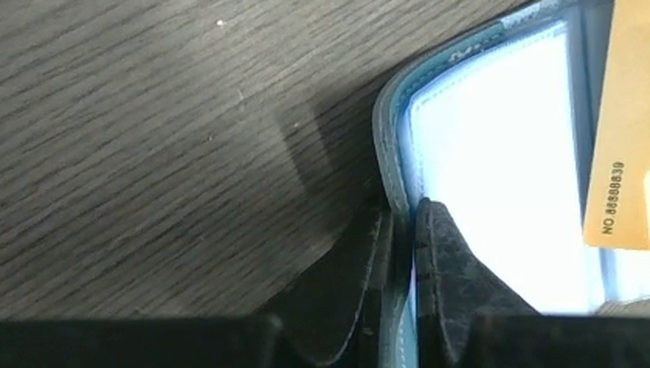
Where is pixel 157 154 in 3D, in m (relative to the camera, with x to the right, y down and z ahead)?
(-0.029, -0.006, 0.124)

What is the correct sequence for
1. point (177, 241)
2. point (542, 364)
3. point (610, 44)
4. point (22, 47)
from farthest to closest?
1. point (610, 44)
2. point (177, 241)
3. point (22, 47)
4. point (542, 364)

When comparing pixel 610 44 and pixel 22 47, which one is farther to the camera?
pixel 610 44

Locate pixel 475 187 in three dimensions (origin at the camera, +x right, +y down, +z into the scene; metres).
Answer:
(0.036, 0.001, 0.159)

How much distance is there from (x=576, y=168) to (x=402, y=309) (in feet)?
0.21

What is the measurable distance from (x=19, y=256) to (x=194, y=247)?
3.0 centimetres

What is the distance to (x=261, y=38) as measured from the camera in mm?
127

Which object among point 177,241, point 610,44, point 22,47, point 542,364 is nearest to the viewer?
point 542,364

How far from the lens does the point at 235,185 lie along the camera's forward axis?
0.440ft

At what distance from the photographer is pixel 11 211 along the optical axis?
0.377 feet

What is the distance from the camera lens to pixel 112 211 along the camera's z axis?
4.86 inches

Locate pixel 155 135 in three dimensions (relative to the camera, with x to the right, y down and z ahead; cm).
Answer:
(-2.9, -0.9, 12.3)

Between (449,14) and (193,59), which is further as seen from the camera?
(449,14)

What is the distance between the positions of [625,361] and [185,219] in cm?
10.7

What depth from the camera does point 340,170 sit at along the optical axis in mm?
146

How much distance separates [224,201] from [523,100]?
2.97 inches

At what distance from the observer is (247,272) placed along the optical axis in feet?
0.47

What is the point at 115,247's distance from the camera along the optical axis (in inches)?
4.95

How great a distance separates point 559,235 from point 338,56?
8.5 cm

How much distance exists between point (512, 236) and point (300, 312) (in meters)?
0.10

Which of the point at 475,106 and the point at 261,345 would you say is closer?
the point at 261,345

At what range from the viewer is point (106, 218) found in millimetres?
123

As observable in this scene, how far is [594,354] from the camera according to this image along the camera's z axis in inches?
1.26
